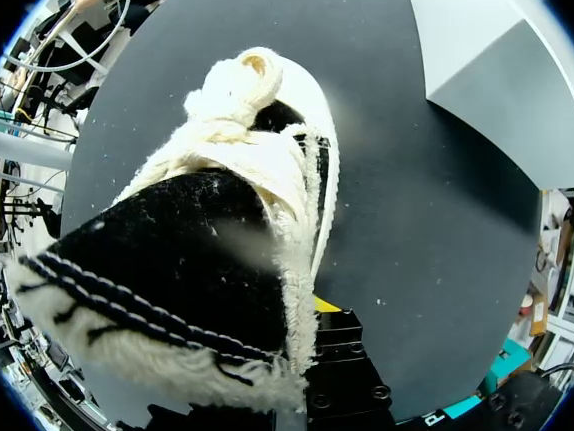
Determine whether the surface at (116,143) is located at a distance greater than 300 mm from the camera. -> No.
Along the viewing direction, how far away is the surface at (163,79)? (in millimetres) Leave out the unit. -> 149
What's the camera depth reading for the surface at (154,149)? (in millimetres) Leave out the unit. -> 149
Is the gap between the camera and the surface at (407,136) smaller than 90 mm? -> No.
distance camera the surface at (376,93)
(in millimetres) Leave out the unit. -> 148
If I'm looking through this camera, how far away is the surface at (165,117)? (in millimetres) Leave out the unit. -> 149
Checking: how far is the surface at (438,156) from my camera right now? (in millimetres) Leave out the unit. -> 148
